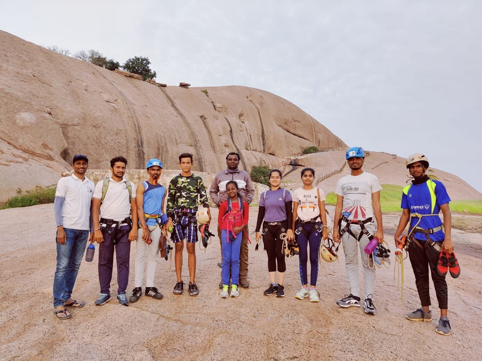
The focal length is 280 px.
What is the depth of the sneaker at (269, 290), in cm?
453.9
